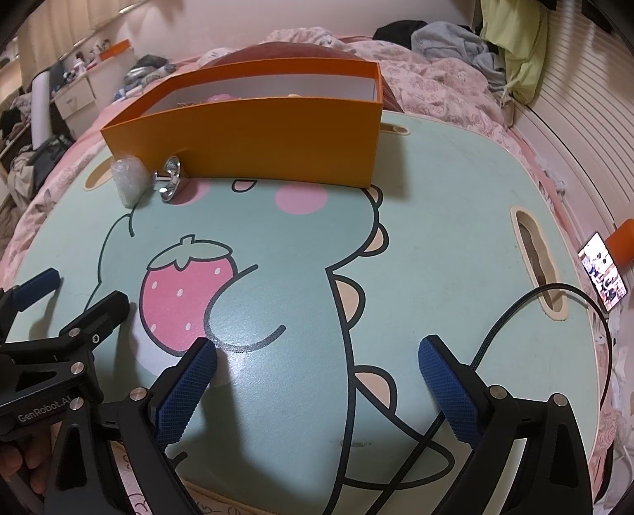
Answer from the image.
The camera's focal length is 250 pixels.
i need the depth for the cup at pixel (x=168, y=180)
Approximately 16.5cm.
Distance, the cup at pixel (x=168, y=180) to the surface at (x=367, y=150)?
Approximately 14.6cm.
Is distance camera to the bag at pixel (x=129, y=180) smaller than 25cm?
Yes.
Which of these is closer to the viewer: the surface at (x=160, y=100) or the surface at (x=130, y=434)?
The surface at (x=130, y=434).
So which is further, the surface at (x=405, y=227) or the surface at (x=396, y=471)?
The surface at (x=405, y=227).
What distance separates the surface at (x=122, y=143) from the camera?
Approximately 15.7cm.
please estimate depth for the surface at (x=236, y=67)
Approximately 20.5cm.
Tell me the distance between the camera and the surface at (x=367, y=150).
Approximately 14.7cm.
